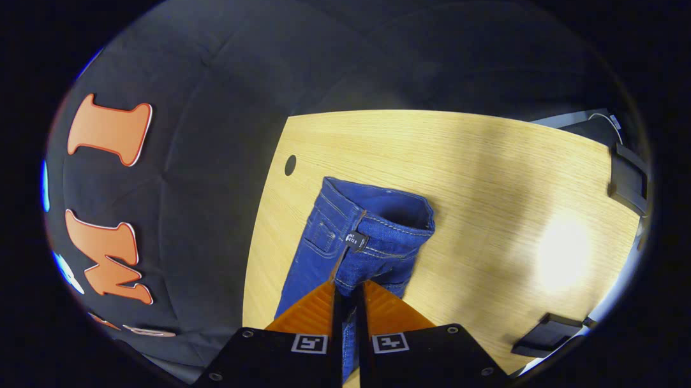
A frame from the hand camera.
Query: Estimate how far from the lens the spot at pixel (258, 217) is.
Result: 23.2 inches
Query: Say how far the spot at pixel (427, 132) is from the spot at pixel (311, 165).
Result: 9.9 inches
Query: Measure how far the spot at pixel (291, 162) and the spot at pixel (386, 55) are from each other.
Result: 18.1 inches
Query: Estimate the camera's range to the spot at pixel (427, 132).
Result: 9.3 inches
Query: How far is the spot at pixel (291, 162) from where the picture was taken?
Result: 19.1 inches
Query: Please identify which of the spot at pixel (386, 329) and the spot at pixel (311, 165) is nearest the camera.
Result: the spot at pixel (386, 329)
